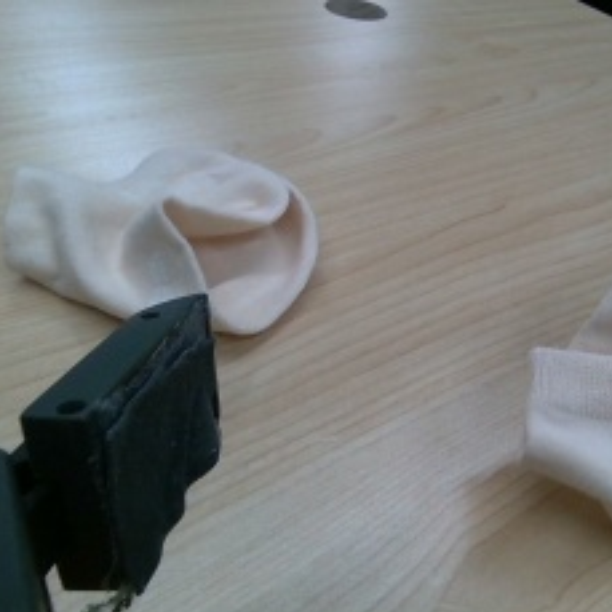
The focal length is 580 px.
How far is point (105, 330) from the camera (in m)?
0.188
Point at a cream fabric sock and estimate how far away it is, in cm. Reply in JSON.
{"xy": [201, 225], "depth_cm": 19.2}
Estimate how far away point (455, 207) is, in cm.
27.1
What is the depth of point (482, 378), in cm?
19.7
